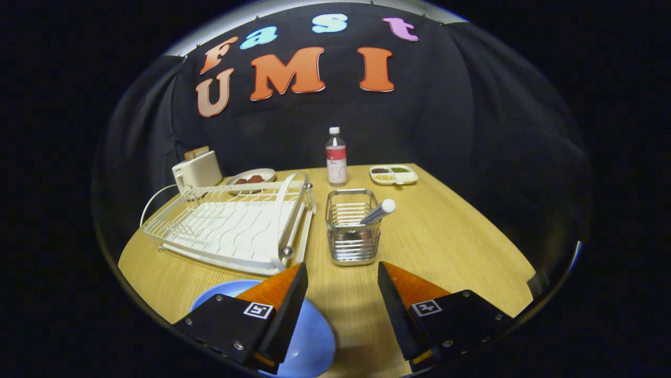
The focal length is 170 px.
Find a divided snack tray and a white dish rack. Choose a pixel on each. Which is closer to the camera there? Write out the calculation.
Divided snack tray: at (393, 174), depth ≈ 52.7 cm
White dish rack: at (233, 223), depth ≈ 32.9 cm
Compare the depths: 32.9 < 52.7
Closer to the camera: white dish rack
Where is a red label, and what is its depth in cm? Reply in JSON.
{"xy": [335, 157], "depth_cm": 45.9}
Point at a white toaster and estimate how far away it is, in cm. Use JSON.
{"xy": [197, 170], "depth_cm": 45.0}
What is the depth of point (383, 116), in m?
0.646
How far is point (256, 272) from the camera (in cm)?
19.8
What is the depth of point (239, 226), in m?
0.320
